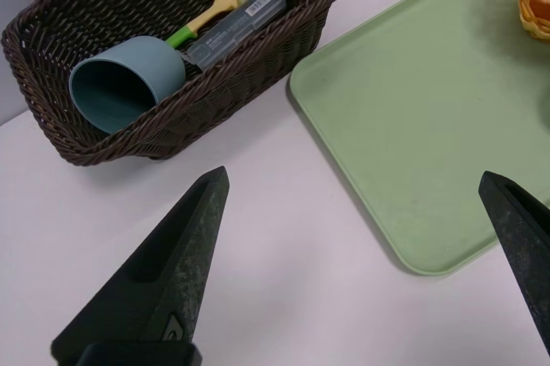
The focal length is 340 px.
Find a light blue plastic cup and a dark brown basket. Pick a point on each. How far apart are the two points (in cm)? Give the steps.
Light blue plastic cup: pixel (120, 81), depth: about 34.1 cm
Dark brown basket: pixel (62, 30), depth: about 34.8 cm
Offset in the image plane: about 8.6 cm
Depth offset = 34.8 - 34.1 = 0.7 cm
Distance = sqrt(offset in the image plane^2 + depth offset^2) = sqrt(8.6^2 + 0.7^2) = 8.6 cm
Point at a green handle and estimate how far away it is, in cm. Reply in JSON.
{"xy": [183, 34], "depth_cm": 39.3}
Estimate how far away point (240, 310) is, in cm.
32.0
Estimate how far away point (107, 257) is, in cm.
36.0
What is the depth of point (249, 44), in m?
0.286
